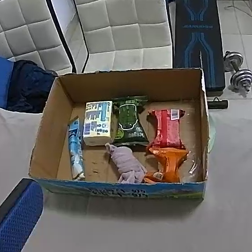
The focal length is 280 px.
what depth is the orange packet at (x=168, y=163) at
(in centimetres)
48.7 cm
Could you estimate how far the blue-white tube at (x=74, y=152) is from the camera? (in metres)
0.549 m
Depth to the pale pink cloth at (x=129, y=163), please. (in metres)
0.511 m
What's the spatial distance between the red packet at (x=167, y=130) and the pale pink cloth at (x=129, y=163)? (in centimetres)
9.9 cm
